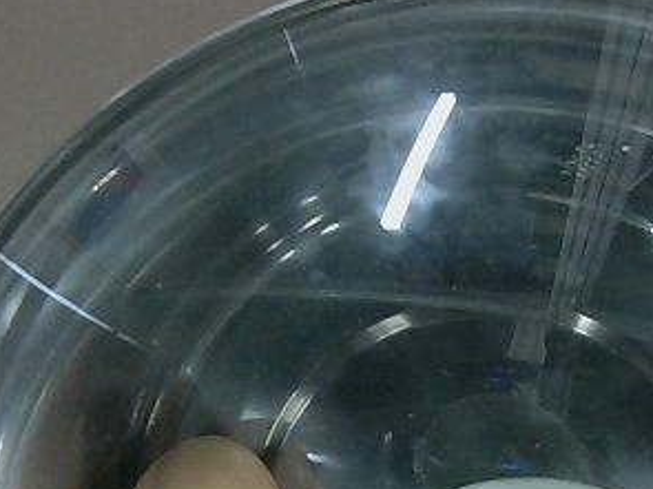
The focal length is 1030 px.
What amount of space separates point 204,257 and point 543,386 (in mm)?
105

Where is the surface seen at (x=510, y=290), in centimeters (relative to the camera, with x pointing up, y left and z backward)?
(-1.2, -4.9, -27.4)

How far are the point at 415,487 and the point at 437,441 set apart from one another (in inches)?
0.57

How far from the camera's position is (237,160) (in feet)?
0.72

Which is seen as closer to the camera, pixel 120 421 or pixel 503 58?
pixel 503 58

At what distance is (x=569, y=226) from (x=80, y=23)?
0.579 feet

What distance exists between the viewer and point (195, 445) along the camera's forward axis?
0.862 feet

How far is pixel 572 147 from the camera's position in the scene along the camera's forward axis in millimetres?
229

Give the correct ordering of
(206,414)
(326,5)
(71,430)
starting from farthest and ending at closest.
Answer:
(206,414) > (71,430) > (326,5)

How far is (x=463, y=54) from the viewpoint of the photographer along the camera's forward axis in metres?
0.21

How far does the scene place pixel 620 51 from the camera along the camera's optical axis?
0.20m

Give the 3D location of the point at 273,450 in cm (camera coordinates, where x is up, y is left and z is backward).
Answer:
(-5.7, 1.5, -28.3)

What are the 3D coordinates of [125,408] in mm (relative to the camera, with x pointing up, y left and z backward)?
(-39, 47, -248)

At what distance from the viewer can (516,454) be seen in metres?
0.28

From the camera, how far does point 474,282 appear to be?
0.27 metres

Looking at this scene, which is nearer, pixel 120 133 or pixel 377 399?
pixel 120 133

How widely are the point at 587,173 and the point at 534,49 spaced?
4.3 cm

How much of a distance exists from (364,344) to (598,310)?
0.213 ft

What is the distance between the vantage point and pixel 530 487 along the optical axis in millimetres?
159

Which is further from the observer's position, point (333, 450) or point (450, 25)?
point (333, 450)

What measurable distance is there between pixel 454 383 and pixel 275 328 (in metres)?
0.05

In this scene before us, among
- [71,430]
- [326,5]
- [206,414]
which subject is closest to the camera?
[326,5]

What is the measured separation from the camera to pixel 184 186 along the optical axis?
21.8 cm
